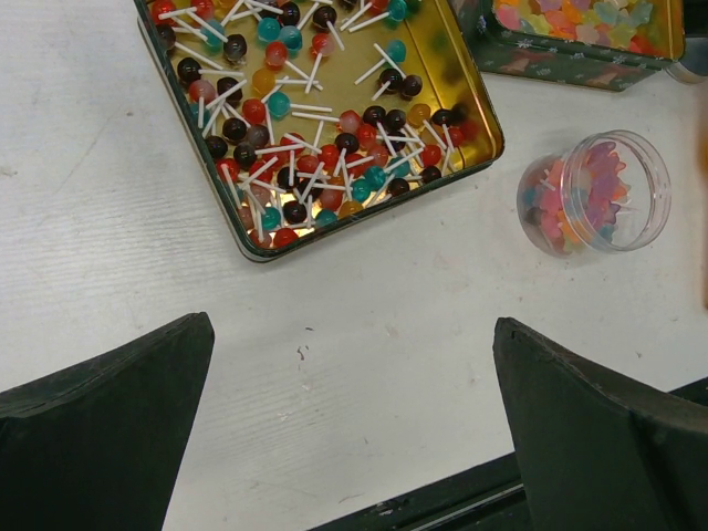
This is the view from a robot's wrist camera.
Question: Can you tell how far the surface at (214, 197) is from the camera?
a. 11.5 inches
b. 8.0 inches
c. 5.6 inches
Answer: a.

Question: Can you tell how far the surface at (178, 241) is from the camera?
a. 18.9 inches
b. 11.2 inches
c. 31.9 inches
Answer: b.

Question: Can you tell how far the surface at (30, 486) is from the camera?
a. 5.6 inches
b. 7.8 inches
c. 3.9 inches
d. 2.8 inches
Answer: d.

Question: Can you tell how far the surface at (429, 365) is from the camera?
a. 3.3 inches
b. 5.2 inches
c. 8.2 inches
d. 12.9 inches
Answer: d.

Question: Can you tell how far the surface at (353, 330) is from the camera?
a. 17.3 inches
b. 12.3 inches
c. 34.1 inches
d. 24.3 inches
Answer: b.

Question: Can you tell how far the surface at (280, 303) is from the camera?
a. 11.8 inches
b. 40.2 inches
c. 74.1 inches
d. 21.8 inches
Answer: a.

